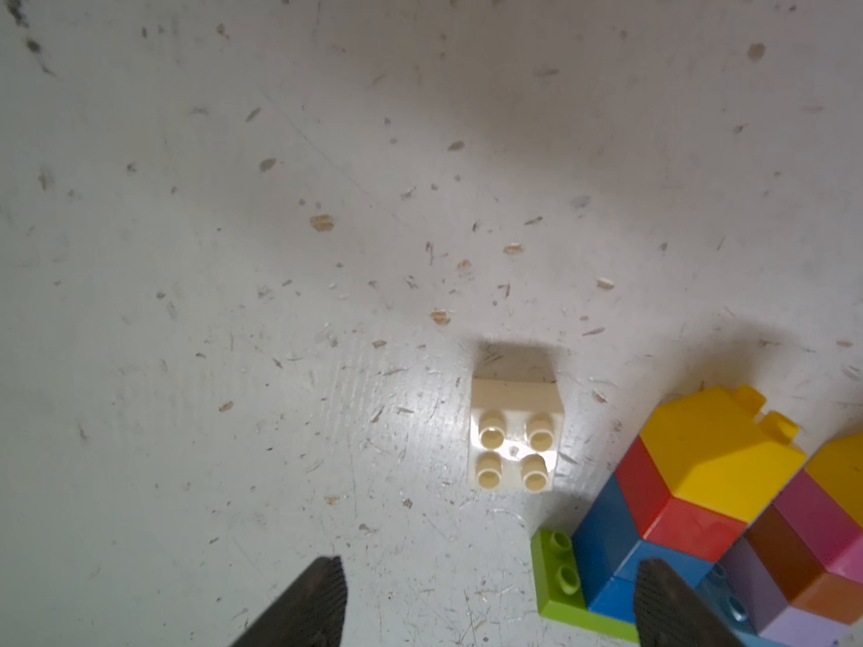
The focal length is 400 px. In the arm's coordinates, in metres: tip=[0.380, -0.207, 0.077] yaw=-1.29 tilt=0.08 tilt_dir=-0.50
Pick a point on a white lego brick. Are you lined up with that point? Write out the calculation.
White lego brick: pixel (517, 410)
Where the gripper would land: (482, 463)
Offset right in the image ≈ 0.012 m
Offset up in the image ≈ 0.019 m
Image right, in the arm's axes = (cos(yaw), sin(yaw)) = (cos(-1.29), sin(-1.29)) = (0.277, -0.961)
Image up, in the arm's axes = (-sin(yaw), cos(yaw)) = (0.961, 0.277)
Move = offset right * image right + offset up * image up = 0.012 * (0.277, -0.961) + 0.019 * (0.961, 0.277) = (0.022, -0.006) m
Goal = tip + move = (0.380, -0.207) + (0.022, -0.006) = (0.402, -0.213) m
Distance to move = sqrt(0.022^2 + (-0.006)^2) = 0.023 m
Lined up (within 0.02 m)? 0.023 >= 0.02, so no
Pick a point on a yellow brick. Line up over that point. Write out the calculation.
Yellow brick: pixel (726, 460)
Where the gripper would land: (482, 463)
Offset right in the image ≈ 0.075 m
Offset up in the image ≈ 0.008 m
Image right, in the arm's axes = (cos(yaw), sin(yaw)) = (cos(-1.29), sin(-1.29)) = (0.277, -0.961)
Image up, in the arm's axes = (-sin(yaw), cos(yaw)) = (0.961, 0.277)
Move = offset right * image right + offset up * image up = 0.075 * (0.277, -0.961) + 0.008 * (0.961, 0.277) = (0.028, -0.070) m
Goal = tip + move = (0.380, -0.207) + (0.028, -0.070) = (0.408, -0.277) m
Distance to move = sqrt(0.028^2 + (-0.070)^2) = 0.075 m
Lined up already (within 0.02 m)? 0.075 >= 0.02, so no
